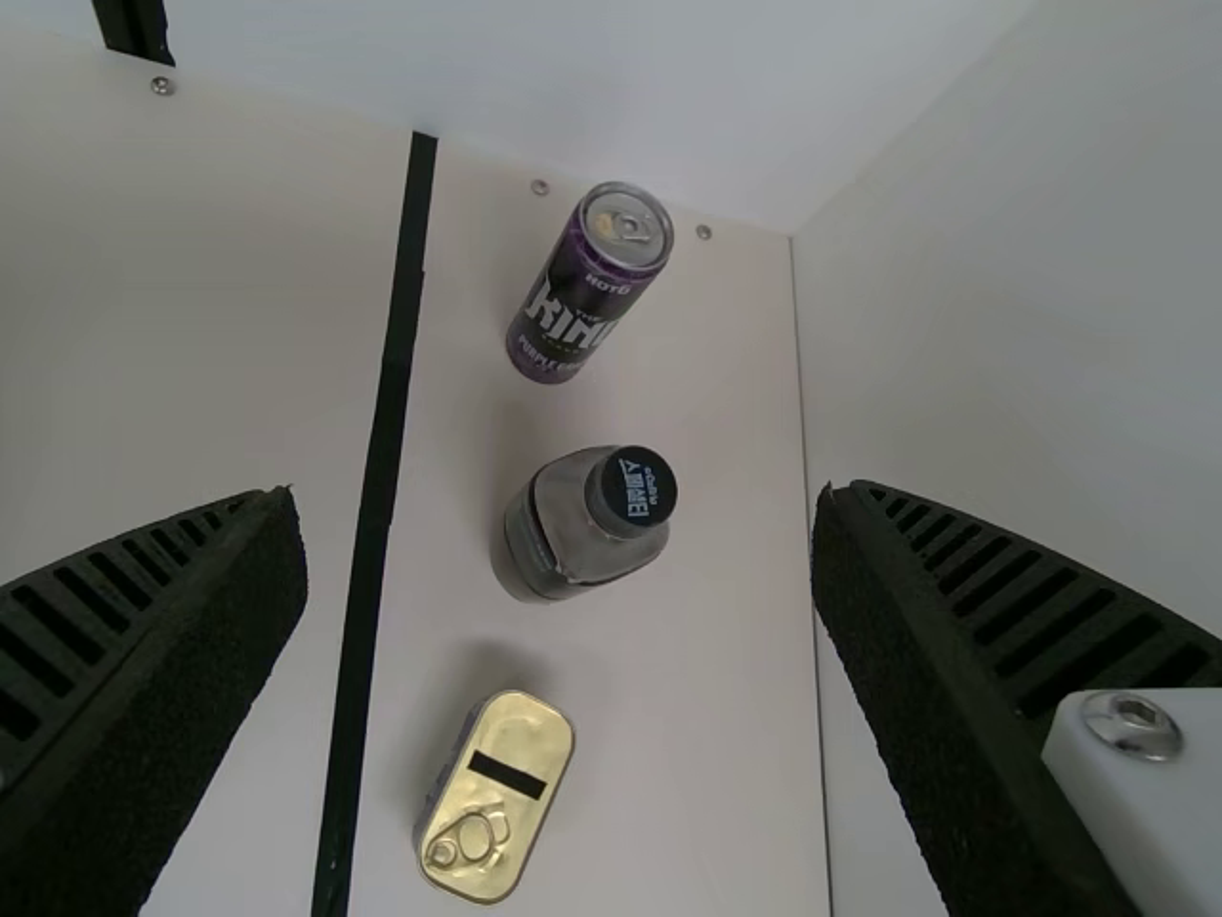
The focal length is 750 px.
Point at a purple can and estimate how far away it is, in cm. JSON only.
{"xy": [617, 239], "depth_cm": 39.4}
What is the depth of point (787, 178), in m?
0.59
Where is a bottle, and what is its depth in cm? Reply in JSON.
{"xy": [587, 524], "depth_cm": 34.9}
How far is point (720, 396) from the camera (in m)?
0.57
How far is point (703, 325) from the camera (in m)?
0.59
